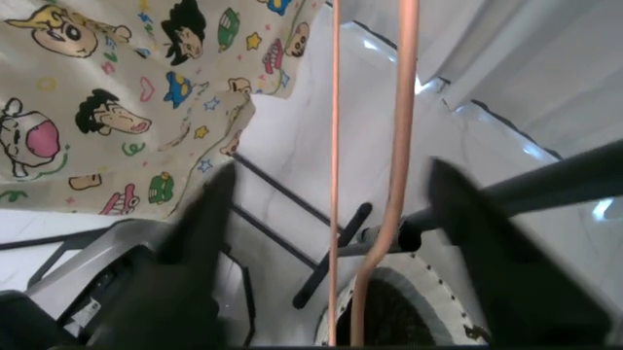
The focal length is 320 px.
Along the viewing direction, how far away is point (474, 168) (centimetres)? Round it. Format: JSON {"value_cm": 114}
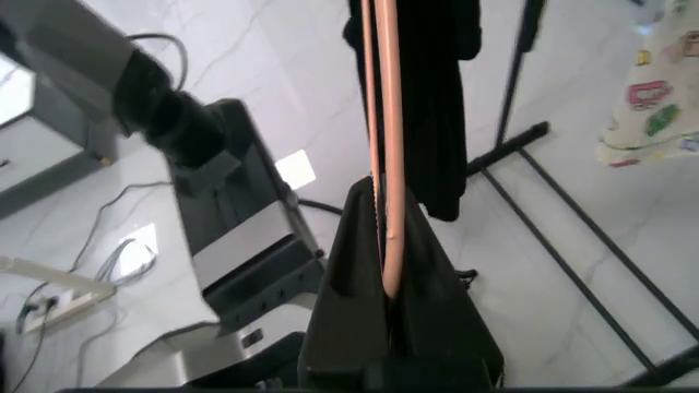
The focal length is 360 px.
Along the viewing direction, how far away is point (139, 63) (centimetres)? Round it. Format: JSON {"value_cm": 36}
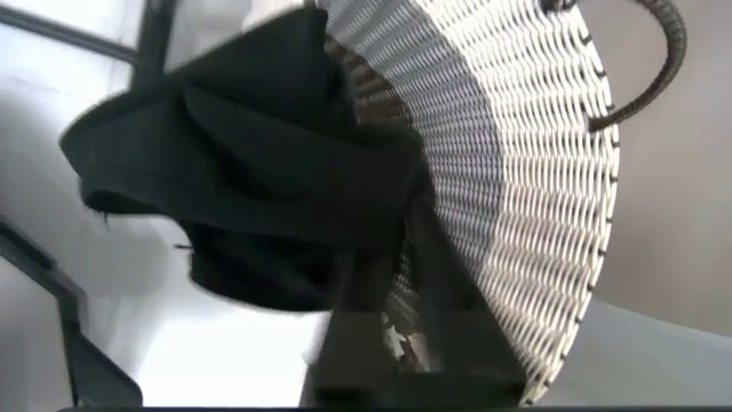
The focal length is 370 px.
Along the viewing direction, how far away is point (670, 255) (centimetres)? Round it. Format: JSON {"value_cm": 79}
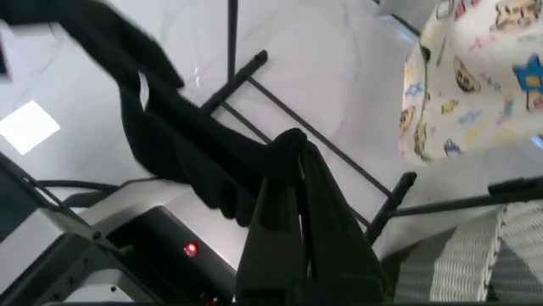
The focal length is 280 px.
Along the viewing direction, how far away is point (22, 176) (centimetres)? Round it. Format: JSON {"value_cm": 40}
